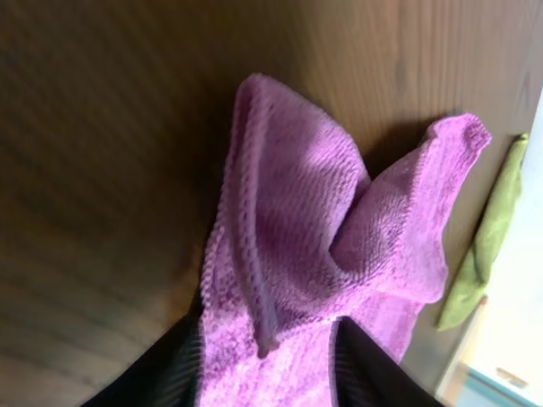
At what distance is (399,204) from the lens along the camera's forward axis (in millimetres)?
138

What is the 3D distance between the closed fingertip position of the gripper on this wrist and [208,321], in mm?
29

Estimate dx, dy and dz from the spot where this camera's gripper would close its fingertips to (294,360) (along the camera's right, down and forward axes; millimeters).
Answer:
(15, 46, 93)

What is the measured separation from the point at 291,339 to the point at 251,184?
11.0 centimetres

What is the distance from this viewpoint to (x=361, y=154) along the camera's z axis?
0.566ft

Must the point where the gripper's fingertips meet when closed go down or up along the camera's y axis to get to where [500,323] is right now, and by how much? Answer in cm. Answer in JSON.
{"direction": "down", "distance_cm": 39.2}

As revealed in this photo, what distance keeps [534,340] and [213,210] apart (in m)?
1.538

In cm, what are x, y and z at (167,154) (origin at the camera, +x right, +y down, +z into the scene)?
(-2.6, -1.2, 9.2)

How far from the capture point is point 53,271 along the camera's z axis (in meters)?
0.081

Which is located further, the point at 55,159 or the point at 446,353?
the point at 446,353

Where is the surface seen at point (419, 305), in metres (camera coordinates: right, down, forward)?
(0.141, 0.098, 0.353)

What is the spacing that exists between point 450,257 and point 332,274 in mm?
406

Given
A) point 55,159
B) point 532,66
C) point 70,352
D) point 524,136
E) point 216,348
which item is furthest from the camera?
point 524,136

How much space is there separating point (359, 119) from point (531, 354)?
1.647 metres

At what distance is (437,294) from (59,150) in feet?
1.009

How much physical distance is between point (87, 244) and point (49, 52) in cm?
4.2

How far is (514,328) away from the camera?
127.4cm

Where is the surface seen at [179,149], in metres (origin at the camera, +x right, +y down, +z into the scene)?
(-0.024, -0.014, 0.094)

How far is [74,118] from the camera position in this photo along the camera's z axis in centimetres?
7.2

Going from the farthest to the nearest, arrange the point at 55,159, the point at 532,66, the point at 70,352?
the point at 532,66 → the point at 70,352 → the point at 55,159

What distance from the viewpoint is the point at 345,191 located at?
12.2 cm

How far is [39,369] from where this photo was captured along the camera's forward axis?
8.7 cm

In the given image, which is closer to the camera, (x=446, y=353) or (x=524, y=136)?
(x=524, y=136)

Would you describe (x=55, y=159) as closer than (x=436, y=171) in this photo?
Yes

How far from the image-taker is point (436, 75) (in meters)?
0.206

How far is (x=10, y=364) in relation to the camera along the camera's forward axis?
0.267 feet

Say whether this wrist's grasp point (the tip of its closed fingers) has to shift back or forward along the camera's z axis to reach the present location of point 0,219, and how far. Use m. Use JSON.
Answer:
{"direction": "back", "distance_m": 0.027}
